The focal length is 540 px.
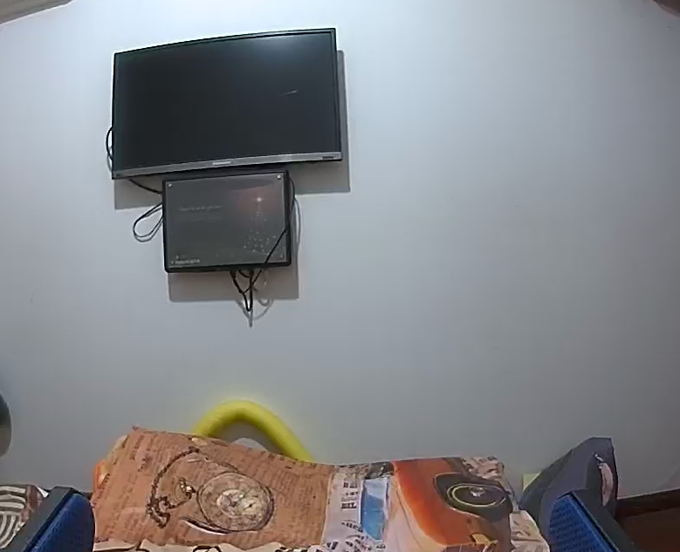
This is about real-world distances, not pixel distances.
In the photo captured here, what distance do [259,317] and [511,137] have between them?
3.276ft

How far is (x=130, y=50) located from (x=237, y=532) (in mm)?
1504

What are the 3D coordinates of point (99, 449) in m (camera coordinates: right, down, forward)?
(-0.838, 0.587, 1.670)

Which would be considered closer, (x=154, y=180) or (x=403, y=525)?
(x=403, y=525)

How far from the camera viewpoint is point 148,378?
65.71 inches

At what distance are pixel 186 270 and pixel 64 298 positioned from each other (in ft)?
1.55

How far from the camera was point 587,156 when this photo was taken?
1.67 metres

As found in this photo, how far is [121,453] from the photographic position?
0.89 m

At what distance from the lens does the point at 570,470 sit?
4.906 feet

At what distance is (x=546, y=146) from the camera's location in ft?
5.47

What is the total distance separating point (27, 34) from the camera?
5.374ft

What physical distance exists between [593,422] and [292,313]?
110.5 centimetres

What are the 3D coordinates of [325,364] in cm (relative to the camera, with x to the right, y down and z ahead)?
(-4.6, 27.8, 167.4)

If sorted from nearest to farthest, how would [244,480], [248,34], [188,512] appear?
[188,512]
[244,480]
[248,34]

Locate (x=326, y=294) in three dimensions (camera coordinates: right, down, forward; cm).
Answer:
(-4.3, 5.6, 166.8)

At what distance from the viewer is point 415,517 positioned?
846mm

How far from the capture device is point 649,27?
1664mm

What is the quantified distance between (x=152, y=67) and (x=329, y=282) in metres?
0.91

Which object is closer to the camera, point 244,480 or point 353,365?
point 244,480

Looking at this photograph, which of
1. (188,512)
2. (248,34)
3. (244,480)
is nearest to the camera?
(188,512)

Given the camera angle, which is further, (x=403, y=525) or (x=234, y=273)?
(x=234, y=273)

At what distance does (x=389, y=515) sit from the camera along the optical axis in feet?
2.85

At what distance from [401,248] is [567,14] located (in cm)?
107.9
